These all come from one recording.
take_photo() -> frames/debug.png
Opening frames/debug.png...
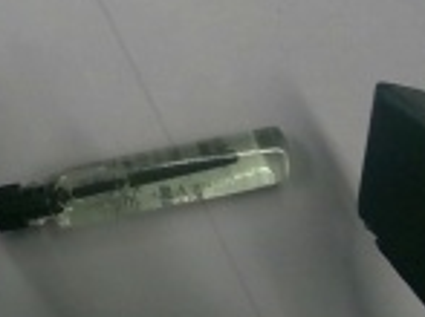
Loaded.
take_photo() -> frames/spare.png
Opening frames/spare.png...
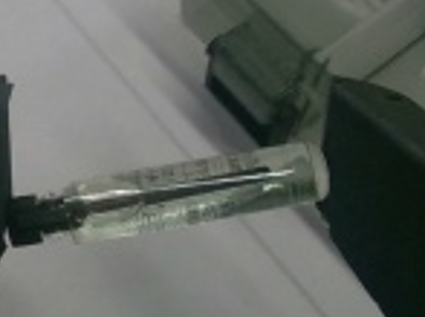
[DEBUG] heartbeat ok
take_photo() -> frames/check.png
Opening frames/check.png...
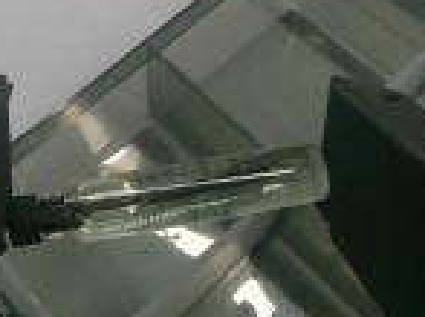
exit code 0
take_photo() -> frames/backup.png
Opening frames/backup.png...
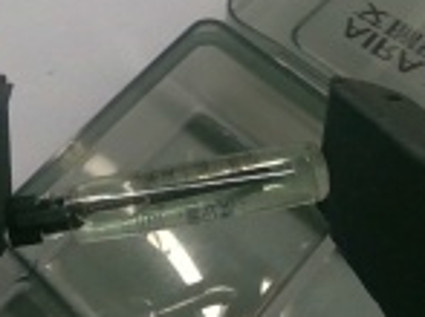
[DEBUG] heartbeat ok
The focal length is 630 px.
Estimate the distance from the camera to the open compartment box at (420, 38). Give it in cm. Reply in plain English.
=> I'd say 17.5 centimeters.
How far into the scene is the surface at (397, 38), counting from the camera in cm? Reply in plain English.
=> Somewhere near 17.2 centimeters.
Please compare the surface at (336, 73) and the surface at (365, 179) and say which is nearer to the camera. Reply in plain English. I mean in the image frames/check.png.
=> The surface at (365, 179) is in front.
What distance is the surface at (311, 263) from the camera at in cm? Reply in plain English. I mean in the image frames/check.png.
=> Close to 17.3 centimeters.
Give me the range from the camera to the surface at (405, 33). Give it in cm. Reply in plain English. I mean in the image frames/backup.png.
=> I'd say 17.4 centimeters.
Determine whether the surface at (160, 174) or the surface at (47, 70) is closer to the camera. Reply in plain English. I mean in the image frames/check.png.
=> The surface at (160, 174) is closest.
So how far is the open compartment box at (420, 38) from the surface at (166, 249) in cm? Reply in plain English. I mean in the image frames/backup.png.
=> About 8.7 centimeters.
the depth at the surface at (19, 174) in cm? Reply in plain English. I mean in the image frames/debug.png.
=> Looks like 11.5 centimeters.
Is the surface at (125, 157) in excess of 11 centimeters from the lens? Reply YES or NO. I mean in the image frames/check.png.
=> YES
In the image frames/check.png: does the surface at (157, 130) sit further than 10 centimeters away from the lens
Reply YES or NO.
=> YES
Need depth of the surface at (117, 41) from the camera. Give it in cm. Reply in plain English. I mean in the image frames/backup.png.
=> Roughly 18.0 centimeters.
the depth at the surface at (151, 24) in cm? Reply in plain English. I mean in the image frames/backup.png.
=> 18.3 centimeters from the camera.
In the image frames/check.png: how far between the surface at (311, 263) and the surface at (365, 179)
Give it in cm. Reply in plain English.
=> 8.7 centimeters or so.
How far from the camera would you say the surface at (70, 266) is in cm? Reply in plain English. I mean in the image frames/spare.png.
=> Roughly 16.1 centimeters from the viewpoint.
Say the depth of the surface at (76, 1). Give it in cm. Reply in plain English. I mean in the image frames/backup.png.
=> Looks like 18.4 centimeters.
